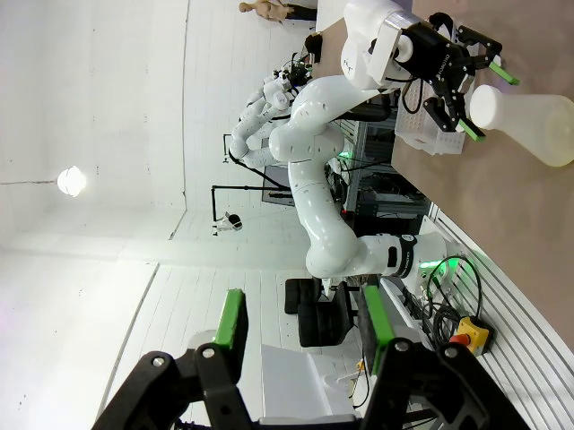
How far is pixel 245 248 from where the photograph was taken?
12.717 ft

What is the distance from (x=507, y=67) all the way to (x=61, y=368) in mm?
2921

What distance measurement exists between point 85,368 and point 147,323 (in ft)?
2.328

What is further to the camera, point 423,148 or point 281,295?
point 281,295

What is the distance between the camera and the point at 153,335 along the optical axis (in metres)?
2.442

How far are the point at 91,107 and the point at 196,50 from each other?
1.550m

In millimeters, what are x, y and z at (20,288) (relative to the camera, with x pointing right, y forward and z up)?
(-2740, 2446, -706)

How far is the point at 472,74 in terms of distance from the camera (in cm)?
35.1

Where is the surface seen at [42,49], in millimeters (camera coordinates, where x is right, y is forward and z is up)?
(-3206, 2922, 2204)

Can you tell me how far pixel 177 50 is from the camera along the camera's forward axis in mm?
3364

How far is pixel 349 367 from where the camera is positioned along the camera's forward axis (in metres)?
2.588

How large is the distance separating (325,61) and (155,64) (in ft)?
7.884

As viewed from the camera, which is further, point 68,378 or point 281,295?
point 281,295

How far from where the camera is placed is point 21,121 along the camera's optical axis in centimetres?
308.9

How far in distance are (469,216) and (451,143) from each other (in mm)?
152

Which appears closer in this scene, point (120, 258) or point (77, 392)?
point (77, 392)

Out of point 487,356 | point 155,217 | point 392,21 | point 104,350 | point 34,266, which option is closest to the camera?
point 392,21

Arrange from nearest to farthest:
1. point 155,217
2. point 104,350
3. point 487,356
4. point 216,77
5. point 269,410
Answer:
point 487,356, point 269,410, point 104,350, point 216,77, point 155,217

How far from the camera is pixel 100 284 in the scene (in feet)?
9.240

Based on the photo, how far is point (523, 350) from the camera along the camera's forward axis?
517 millimetres

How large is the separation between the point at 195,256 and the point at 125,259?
81.1cm

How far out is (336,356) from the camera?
2649 millimetres

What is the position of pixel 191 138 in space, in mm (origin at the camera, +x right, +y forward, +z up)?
(-1234, 3912, 1019)
